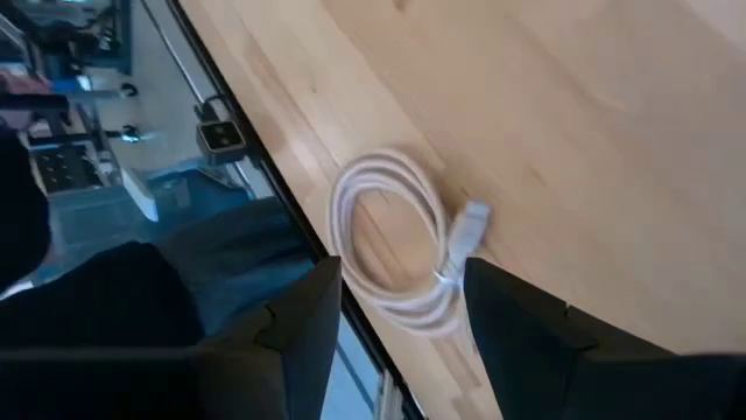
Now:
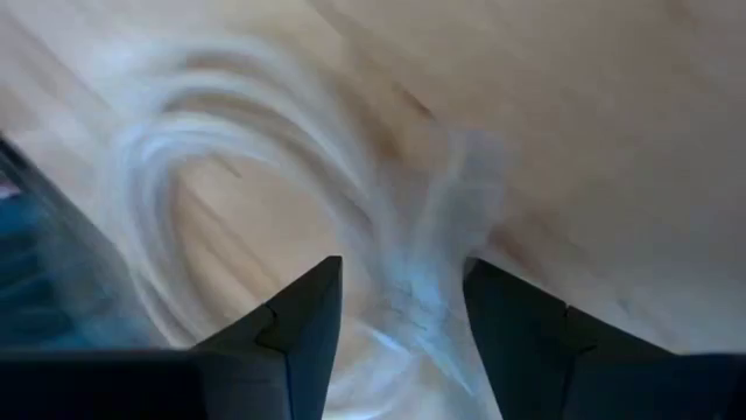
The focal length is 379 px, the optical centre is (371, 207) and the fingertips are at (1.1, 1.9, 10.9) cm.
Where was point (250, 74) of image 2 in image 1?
[396, 162]
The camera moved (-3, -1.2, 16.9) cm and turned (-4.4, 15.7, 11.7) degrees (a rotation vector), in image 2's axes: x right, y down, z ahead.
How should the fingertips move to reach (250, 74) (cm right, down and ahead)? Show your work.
In image 1: (396, 162)
Lens distortion: small
Without the rotation = (396, 162) rotated by (4.4, -15.7, -11.7) degrees = (278, 137)
Parallax in y = 137 - 74 = 63 px
Pixels from centre = 137 - 207 = -70 px
Depth = (focal length · move down - pixels from centre · move ahead) / parallax = (379 · (-1.2) - (-70) · 16.9) / 63 = (-454.8 - (-1183)) / 63 = 728.2 / 63 = 11.6 cm
Right of the camera = (x - centre x) · depth / focal length = (250 - 371) · 11.6 / 379 = -3.7 cm
Down from the camera = (y - centre y) · depth / focal length = (74 - 207) · 11.6 / 379 = -4.1 cm
Offset = (right, down, depth) - fingertips = (-3.7, -4.1, 11.6) - (1.1, 1.9, 10.9) = (-4.8, -6.0, 0.7) cm
Is that point where the fingertips would close? no
